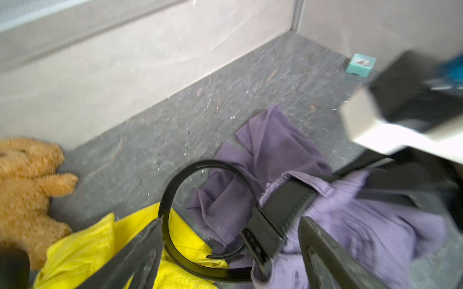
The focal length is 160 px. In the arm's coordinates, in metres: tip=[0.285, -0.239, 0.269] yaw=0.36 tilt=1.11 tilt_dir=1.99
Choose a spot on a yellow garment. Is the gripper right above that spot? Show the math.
Yellow garment: at (79, 254)
Where the gripper would land: (245, 254)
Gap right in the picture: about -0.249 m
Gap up in the picture: about -0.003 m
Picture right, in the arm's axes = (cos(yaw), sin(yaw)) = (cos(0.36), sin(0.36)) = (0.936, 0.352)
Picture up, in the arm's axes = (-sin(yaw), cos(yaw)) = (-0.352, 0.936)
Move = gap right * picture right + gap up * picture up = -0.249 * (0.936, 0.352) + (-0.003) * (-0.352, 0.936) = (-0.232, -0.090) m
Goal = tip + move = (0.285, -0.239) + (-0.232, -0.090) = (0.053, -0.329) m
Length of the move = sqrt((-0.232)^2 + (-0.090)^2) = 0.249 m
Lined up (within 0.02 m)? 0.249 >= 0.02, so no
